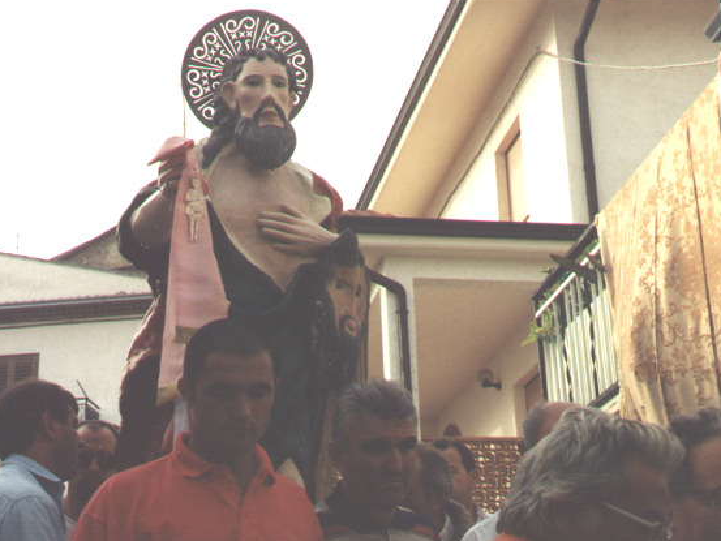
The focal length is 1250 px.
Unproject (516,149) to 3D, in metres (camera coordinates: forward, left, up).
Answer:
(17.50, -2.18, 1.69)

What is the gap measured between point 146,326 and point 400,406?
1.26 meters

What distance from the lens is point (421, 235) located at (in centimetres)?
1348

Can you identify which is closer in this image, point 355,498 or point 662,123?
point 355,498

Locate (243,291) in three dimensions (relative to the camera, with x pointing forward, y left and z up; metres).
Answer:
(4.92, 0.46, -0.08)

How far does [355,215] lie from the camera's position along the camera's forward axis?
13.3 m

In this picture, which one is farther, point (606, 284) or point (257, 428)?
point (606, 284)

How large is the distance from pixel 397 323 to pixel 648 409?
493 centimetres

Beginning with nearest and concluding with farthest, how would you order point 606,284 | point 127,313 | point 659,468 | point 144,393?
point 659,468
point 144,393
point 606,284
point 127,313

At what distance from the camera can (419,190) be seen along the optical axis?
20.9 meters

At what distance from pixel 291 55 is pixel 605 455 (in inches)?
124

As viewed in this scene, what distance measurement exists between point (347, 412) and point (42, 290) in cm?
2832

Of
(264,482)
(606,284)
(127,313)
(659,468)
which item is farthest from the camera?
(127,313)

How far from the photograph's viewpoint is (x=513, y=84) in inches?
679

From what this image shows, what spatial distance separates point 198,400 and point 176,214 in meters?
1.28

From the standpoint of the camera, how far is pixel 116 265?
34488 mm

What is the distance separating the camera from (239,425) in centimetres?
348

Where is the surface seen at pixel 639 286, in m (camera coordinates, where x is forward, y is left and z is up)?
(9.05, -2.01, -0.11)

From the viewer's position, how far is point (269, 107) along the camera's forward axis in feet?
16.9

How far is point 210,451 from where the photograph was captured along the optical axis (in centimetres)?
348

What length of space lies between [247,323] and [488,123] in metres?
13.8

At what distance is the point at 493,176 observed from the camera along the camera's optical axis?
17.8 meters

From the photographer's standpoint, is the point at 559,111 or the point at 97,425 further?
the point at 559,111
